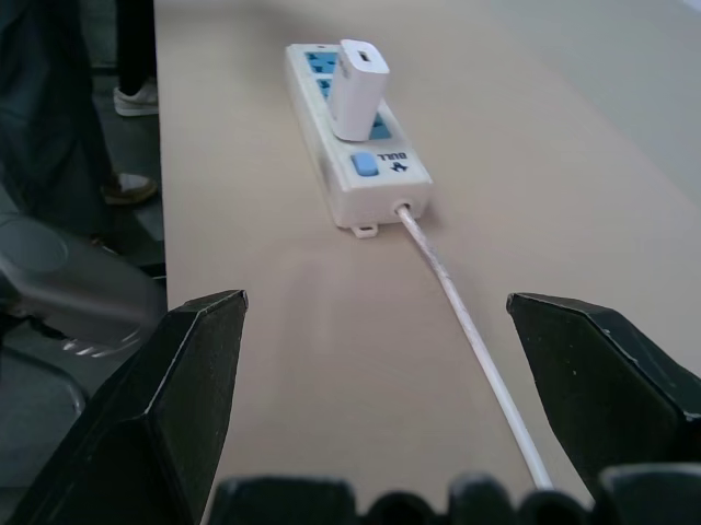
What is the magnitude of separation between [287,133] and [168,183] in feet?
0.326

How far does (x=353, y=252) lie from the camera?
0.859 feet

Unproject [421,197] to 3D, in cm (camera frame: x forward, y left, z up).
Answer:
(25.8, -4.6, 3.9)

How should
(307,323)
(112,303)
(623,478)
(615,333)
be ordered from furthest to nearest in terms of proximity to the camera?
(112,303) → (307,323) → (615,333) → (623,478)

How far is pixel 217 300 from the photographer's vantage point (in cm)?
8.9

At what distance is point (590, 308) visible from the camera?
3.12 inches

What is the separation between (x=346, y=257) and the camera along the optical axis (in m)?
0.258

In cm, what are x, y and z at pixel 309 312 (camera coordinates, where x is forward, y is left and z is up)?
(23.0, 1.9, -2.7)

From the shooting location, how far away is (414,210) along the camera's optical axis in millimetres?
264

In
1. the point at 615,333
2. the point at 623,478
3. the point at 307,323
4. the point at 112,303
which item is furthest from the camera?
the point at 112,303

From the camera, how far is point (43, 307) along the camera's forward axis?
39.9 centimetres

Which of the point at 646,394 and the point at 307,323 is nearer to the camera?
the point at 646,394

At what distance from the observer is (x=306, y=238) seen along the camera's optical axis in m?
0.263

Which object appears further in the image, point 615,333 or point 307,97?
point 307,97

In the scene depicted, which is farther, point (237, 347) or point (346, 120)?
point (346, 120)

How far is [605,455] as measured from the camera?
0.068 meters

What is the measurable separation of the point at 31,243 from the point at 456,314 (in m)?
0.377

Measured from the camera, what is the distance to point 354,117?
0.252 metres

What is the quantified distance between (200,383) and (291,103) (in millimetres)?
306

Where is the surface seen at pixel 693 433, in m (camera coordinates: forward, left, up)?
(0.055, -0.045, -0.022)

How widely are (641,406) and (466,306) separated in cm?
18.6
